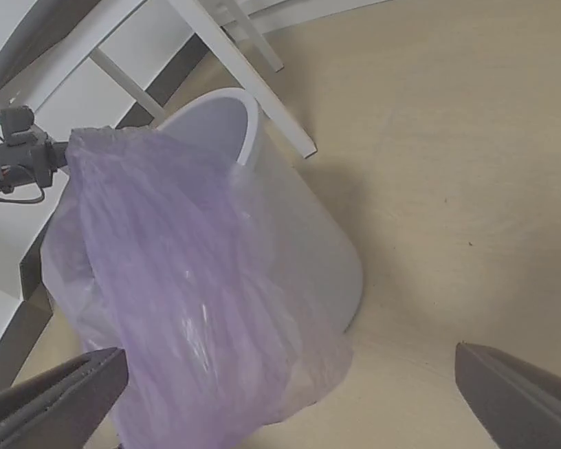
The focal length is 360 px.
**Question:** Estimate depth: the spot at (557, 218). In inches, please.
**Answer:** 11.8

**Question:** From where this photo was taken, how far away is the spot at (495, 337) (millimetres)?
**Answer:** 291

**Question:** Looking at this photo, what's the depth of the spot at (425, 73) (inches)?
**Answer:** 20.6

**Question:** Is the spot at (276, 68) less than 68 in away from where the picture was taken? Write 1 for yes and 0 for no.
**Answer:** 1

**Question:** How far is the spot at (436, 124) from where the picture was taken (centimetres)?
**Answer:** 45.6

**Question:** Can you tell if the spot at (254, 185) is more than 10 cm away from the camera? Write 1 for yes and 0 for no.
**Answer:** 1

